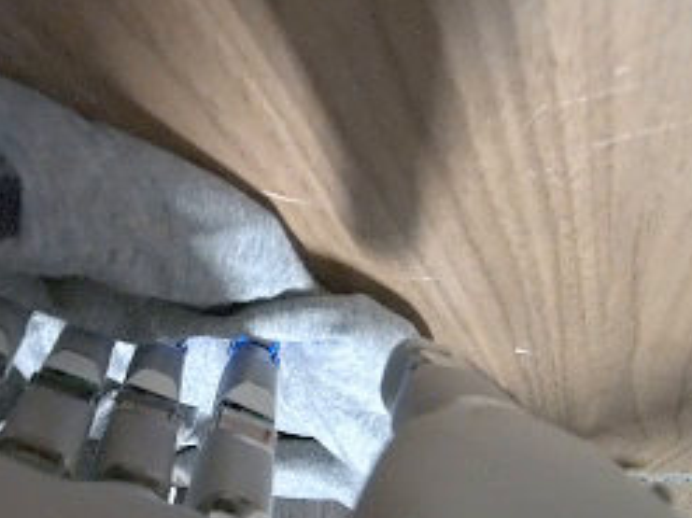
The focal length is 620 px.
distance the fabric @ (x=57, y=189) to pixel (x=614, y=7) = 100 mm.
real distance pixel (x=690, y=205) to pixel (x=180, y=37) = 131 mm.
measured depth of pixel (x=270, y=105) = 136 mm.
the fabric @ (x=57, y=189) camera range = 108 mm.
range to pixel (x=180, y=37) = 118 mm.
